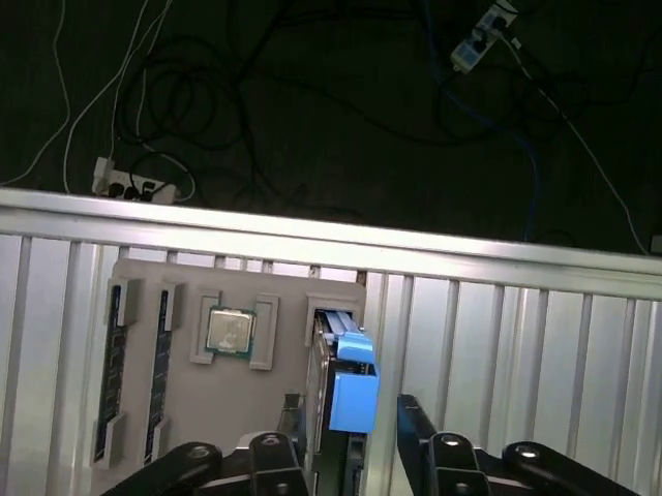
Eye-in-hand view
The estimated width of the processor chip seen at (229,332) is 3.4 cm.
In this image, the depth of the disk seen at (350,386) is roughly 18.6 cm.
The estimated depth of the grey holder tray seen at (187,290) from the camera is 32.9 cm.
